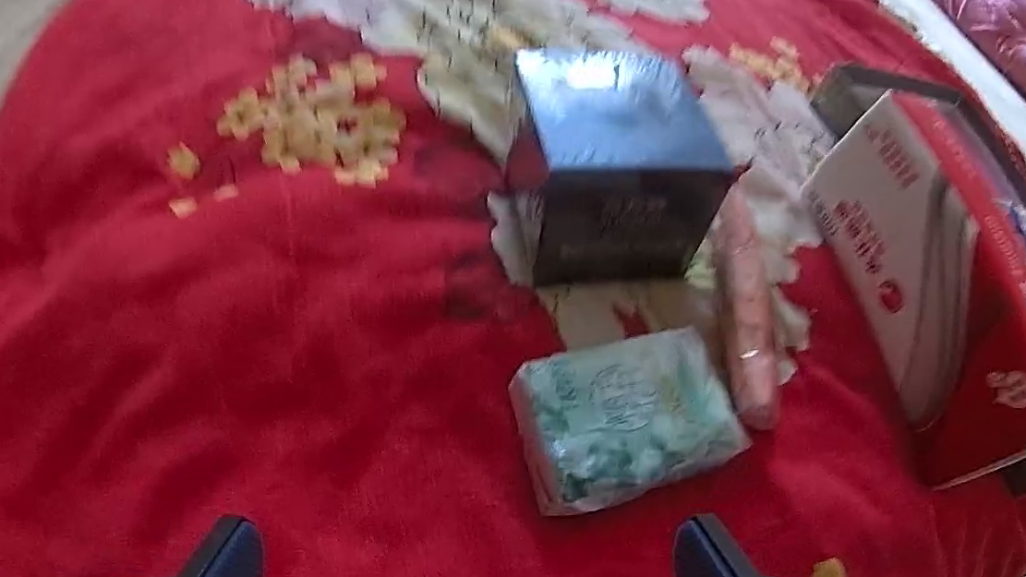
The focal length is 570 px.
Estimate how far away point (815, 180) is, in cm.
25.3
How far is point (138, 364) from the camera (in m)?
0.186
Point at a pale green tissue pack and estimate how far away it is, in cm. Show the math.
Location: (629, 417)
Edge pixels: (610, 344), (648, 490)
Apparent size = √((648 - 610)² + (490 - 344)²) = 151 px
True size ≈ 5.4 cm
Distance = focal length · true size / apparent size = 570 · 5.4 / 151 = 20.4 cm
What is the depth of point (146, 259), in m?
0.200
